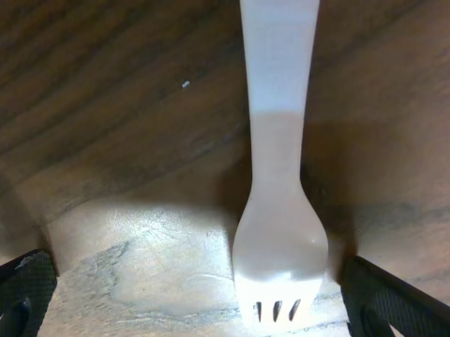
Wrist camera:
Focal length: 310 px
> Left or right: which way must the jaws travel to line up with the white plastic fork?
Right.
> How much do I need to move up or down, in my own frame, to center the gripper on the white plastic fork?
Jog 0.7 inches up.
